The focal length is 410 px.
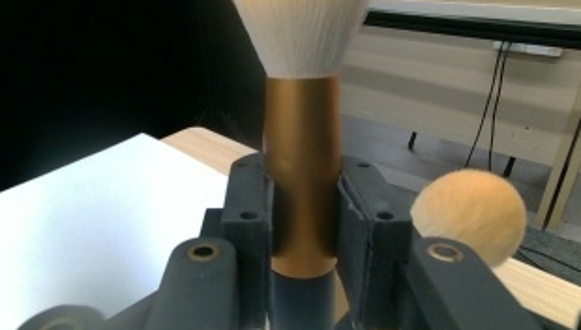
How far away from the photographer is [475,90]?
4.465ft

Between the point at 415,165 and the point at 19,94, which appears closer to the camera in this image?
the point at 19,94

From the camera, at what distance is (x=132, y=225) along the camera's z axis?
1.453 feet

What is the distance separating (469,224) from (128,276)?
0.311 metres

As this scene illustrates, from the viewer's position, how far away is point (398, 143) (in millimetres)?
1958

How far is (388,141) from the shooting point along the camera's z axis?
1.976 m

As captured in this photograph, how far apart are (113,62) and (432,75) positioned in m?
1.108

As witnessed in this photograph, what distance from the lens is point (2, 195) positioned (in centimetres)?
50.5

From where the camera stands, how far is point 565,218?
1.495 meters

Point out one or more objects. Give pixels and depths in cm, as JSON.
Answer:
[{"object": "makeup brush", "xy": [300, 87], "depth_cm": 6.9}]

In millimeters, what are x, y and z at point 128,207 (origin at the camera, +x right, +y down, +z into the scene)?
(-193, 50, 473)

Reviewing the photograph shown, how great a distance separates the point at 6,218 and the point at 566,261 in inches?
59.01

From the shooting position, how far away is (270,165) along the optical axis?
7.6 cm

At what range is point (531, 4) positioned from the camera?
113.6cm

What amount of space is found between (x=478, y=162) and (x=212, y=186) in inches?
55.21

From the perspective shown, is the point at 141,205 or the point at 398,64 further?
the point at 398,64

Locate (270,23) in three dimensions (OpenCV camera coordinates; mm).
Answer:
(-3, -23, 67)

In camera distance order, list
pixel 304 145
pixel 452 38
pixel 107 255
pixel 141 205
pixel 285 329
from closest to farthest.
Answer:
1. pixel 304 145
2. pixel 285 329
3. pixel 107 255
4. pixel 141 205
5. pixel 452 38
